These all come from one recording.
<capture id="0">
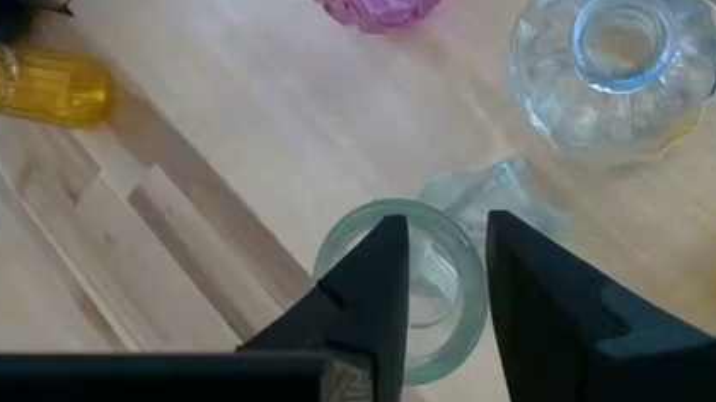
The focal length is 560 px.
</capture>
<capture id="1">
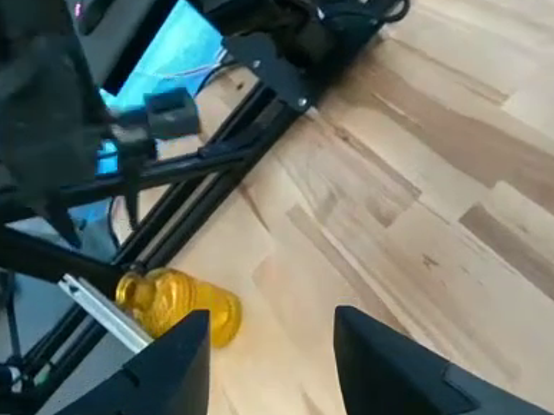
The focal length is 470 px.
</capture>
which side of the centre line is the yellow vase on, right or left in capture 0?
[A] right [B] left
B

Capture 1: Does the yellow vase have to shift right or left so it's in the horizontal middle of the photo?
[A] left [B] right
B

